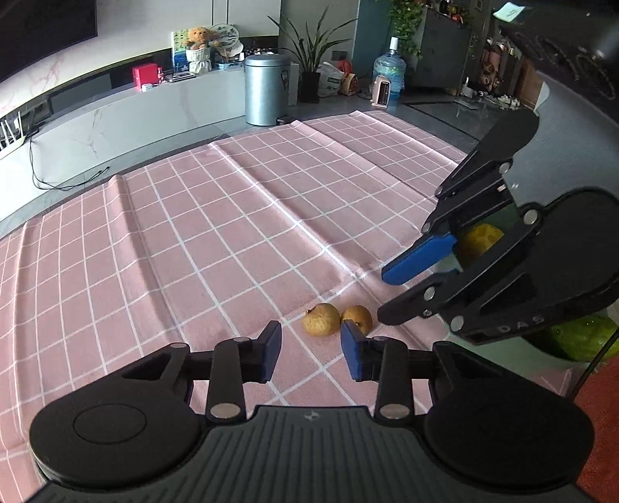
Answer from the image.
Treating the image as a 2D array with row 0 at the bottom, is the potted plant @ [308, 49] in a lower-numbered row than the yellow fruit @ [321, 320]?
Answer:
no
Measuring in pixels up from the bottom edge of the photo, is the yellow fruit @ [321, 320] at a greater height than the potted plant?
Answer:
no
